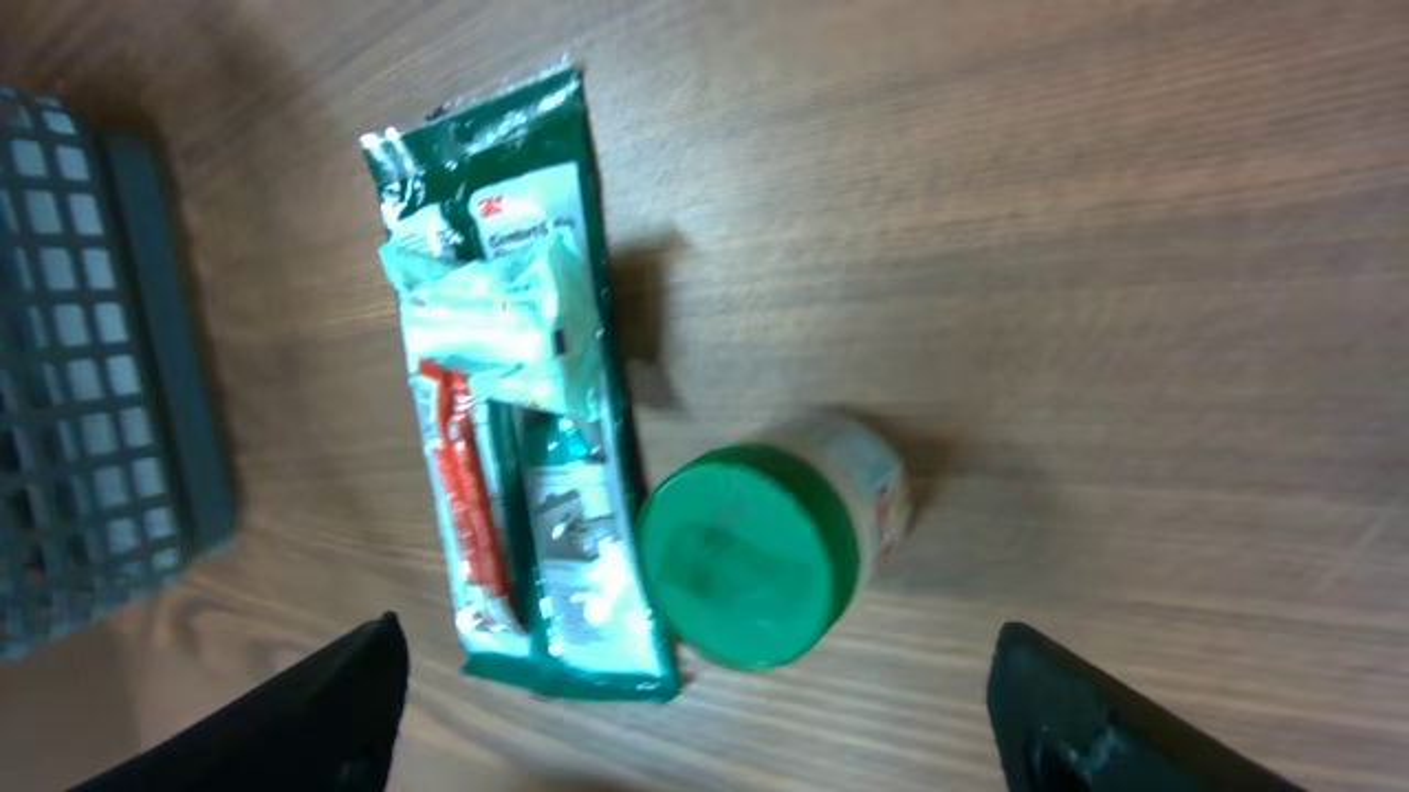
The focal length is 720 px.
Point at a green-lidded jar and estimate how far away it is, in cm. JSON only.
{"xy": [771, 526], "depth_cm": 20.0}
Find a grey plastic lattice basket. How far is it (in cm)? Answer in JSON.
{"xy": [111, 449], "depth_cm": 47.2}
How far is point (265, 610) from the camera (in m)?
0.545
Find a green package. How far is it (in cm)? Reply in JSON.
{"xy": [487, 174], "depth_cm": 33.6}
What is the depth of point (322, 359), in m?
0.444
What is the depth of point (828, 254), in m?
0.263
